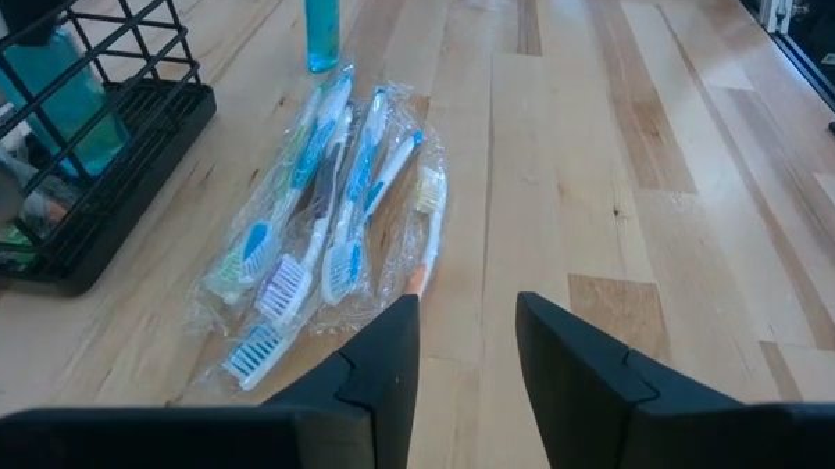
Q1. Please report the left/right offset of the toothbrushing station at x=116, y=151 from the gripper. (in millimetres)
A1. left by 173 mm

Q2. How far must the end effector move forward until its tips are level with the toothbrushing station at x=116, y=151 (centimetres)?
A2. 13.2 cm

